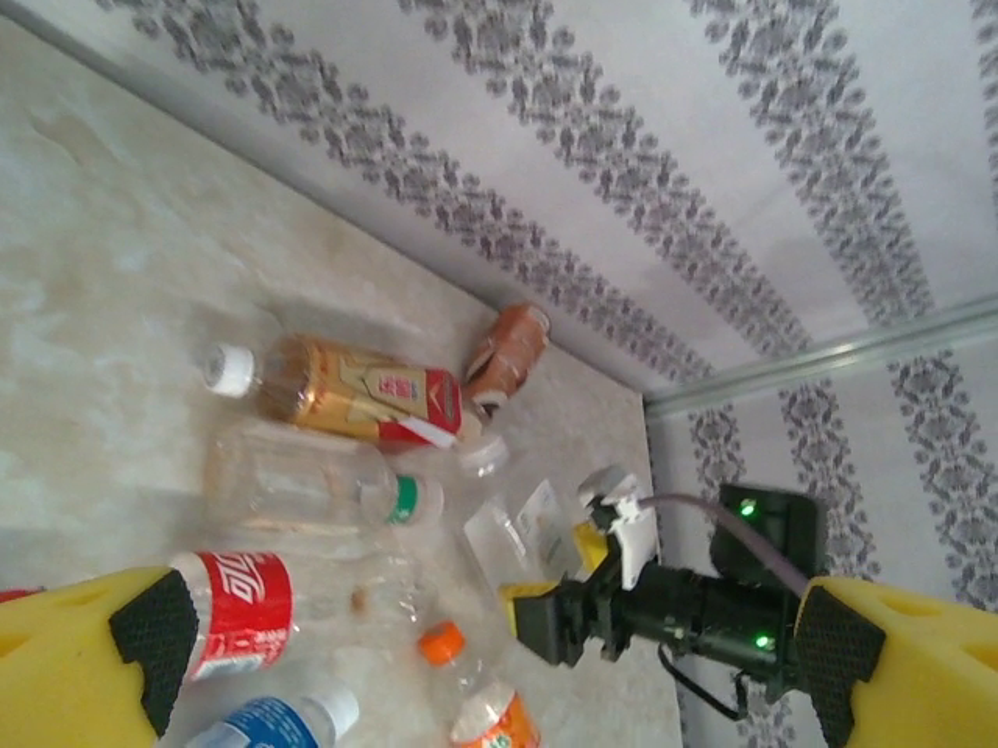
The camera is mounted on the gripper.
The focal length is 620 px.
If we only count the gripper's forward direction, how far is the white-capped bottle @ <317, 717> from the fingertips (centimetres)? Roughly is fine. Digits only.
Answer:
15
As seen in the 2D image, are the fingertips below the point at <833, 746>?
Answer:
no
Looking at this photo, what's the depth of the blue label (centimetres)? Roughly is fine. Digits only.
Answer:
31
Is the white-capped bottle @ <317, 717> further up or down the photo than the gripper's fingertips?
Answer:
down
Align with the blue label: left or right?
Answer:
left
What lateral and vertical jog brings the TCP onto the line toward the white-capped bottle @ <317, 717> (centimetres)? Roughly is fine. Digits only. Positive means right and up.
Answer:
-10, -24
